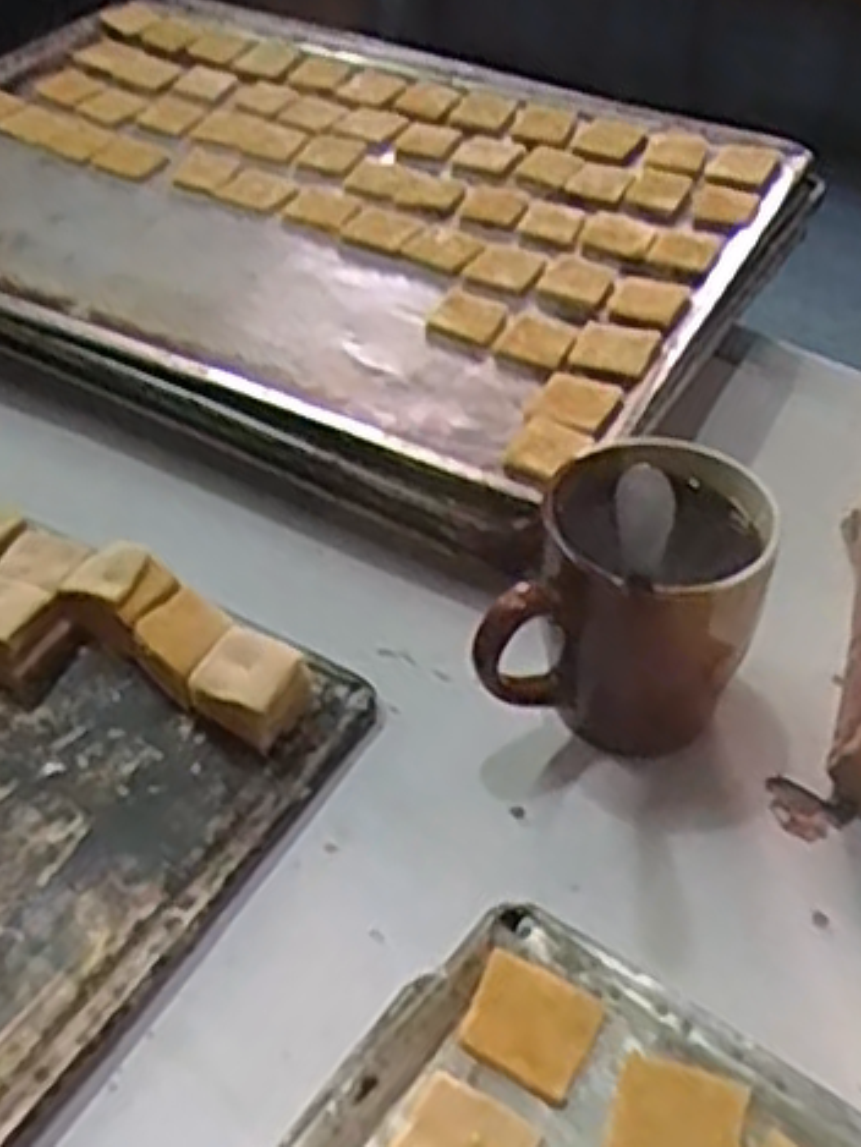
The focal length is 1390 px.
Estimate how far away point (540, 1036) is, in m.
0.388
